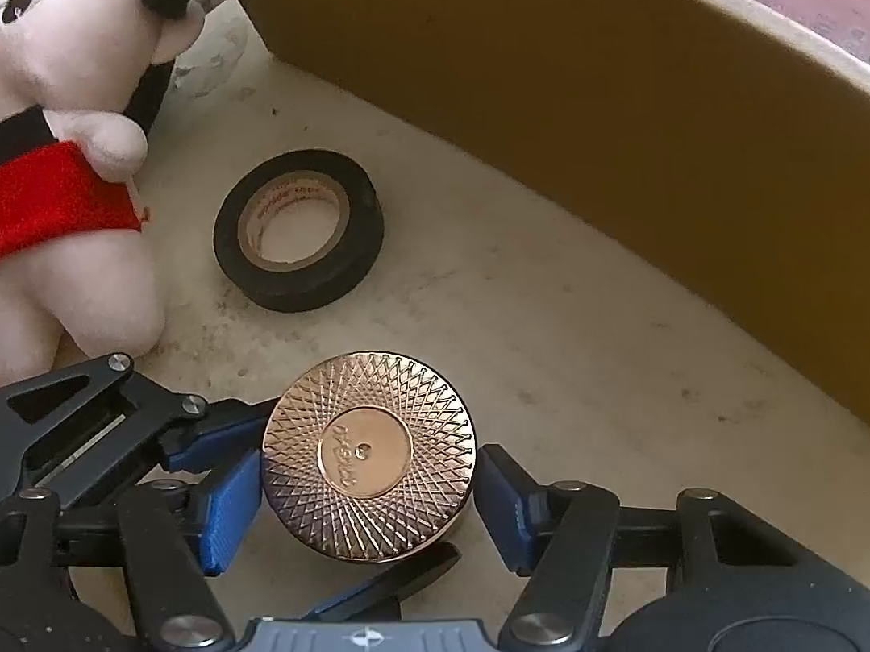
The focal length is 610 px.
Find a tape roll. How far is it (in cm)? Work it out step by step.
Location: (302, 175)
Endpoints: (226, 275), (373, 187)
Apparent size = √((373 - 226)² + (275 - 187)²) = 171 px
Actual size ≈ 6.2 cm
Distance = focal length · actual size / apparent size = 610 · 6.2 / 171 = 22.1 cm
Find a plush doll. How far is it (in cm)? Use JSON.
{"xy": [43, 80], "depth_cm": 19.8}
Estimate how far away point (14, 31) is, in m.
0.191
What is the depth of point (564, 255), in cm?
20.3
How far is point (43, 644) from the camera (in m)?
0.049
